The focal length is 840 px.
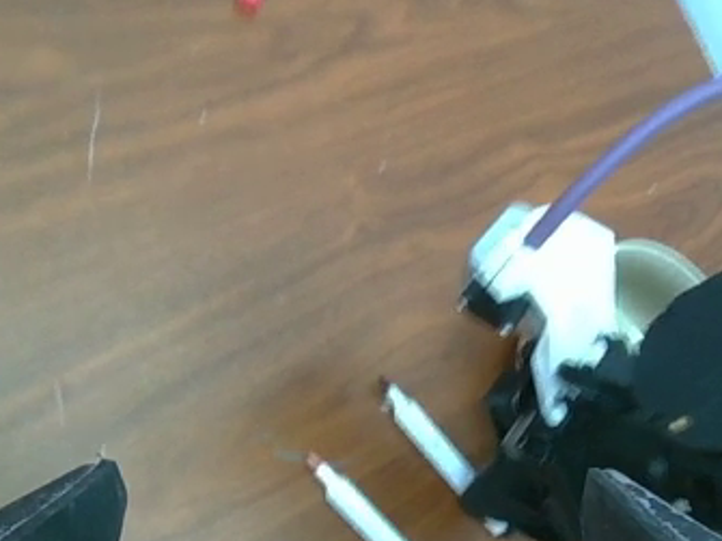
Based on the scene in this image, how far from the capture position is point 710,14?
76.1cm

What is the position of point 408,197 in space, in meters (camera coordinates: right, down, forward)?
(0.028, -0.041, 0.490)

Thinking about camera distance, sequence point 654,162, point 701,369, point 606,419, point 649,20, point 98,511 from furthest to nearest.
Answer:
point 649,20 → point 654,162 → point 606,419 → point 701,369 → point 98,511

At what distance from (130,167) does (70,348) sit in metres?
0.09

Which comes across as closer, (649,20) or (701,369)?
(701,369)

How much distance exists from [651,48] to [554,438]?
446 mm

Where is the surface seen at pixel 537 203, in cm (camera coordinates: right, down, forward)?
(11.4, -4.2, 54.3)

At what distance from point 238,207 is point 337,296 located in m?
0.07

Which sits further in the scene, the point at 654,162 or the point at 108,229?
the point at 654,162

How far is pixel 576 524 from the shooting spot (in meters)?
0.34

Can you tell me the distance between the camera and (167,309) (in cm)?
39.5

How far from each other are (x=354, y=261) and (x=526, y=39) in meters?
0.23

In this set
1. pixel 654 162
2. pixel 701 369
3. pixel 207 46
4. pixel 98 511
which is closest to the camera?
pixel 98 511

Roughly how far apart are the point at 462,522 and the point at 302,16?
0.973 ft

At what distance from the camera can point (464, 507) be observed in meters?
0.43

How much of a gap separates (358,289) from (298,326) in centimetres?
4.3

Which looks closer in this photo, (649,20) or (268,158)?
(268,158)

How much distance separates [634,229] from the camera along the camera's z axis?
1.918 ft

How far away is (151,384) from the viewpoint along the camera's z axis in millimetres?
379

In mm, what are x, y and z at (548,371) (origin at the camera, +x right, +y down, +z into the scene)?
(73, 39, 322)

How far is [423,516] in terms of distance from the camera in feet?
1.40

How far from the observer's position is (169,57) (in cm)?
44.0

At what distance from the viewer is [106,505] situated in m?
0.14
